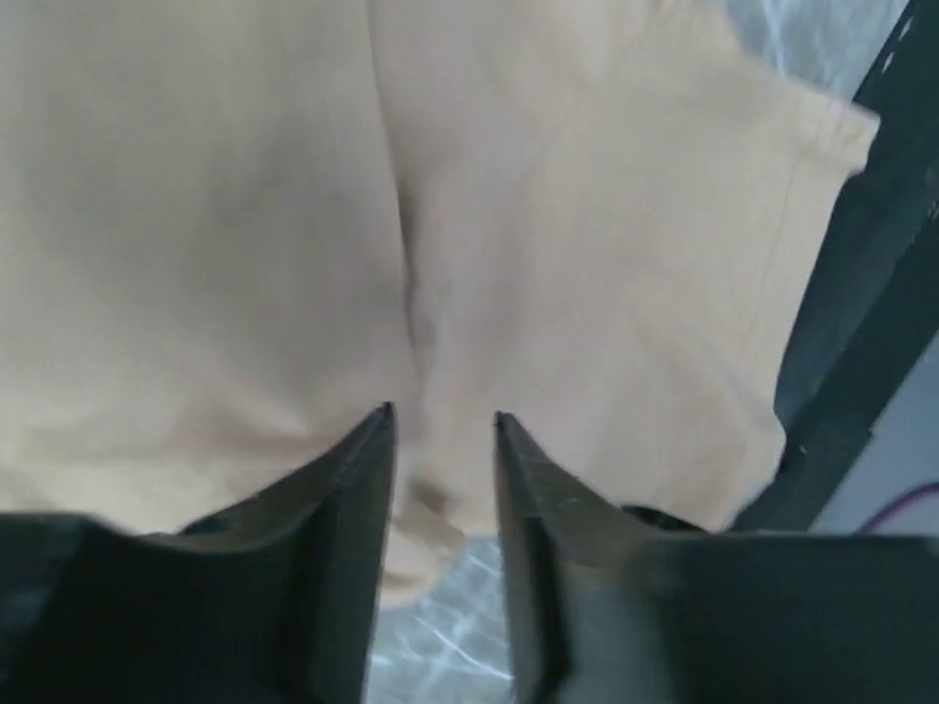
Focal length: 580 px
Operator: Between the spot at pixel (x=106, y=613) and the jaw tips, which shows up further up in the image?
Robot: the jaw tips
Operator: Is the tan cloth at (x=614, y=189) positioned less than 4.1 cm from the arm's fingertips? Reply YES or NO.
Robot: NO
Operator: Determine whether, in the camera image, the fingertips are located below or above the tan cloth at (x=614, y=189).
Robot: below
